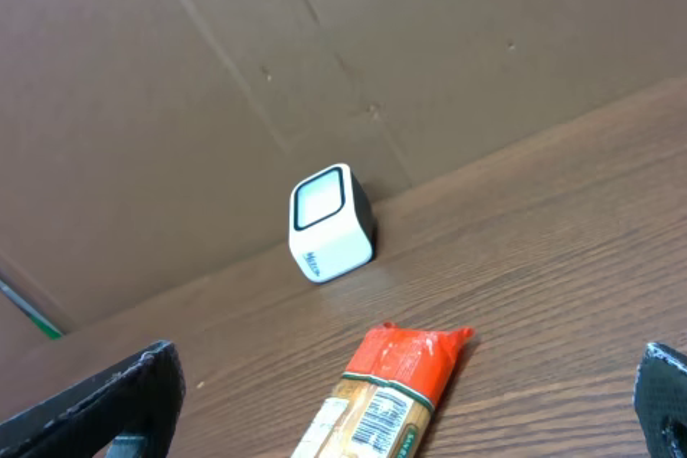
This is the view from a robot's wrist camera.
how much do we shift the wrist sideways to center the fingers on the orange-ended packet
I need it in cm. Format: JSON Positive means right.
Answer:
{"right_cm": -2.3}
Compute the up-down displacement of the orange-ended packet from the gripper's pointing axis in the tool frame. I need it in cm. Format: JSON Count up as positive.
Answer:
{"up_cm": -17.9}
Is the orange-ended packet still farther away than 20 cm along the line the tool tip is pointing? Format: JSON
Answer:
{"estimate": false}
